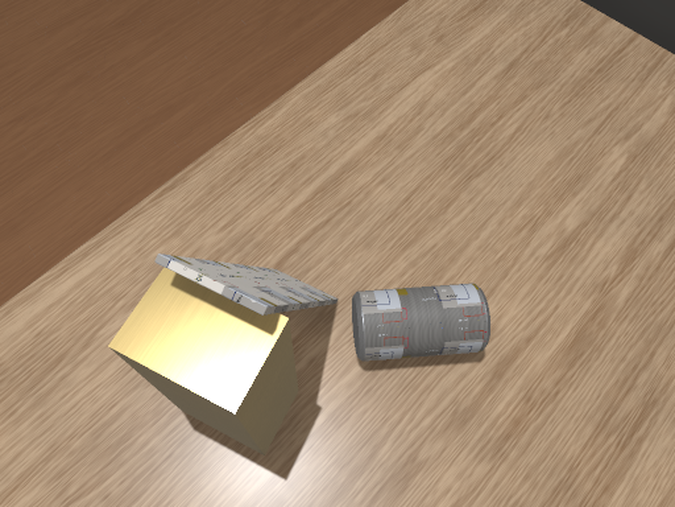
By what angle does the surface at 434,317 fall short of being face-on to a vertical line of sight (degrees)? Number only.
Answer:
14
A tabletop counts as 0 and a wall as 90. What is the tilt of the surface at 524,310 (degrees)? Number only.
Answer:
0
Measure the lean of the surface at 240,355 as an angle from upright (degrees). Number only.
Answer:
90
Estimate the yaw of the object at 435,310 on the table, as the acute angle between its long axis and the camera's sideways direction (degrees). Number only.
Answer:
5
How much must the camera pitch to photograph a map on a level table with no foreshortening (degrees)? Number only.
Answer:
27
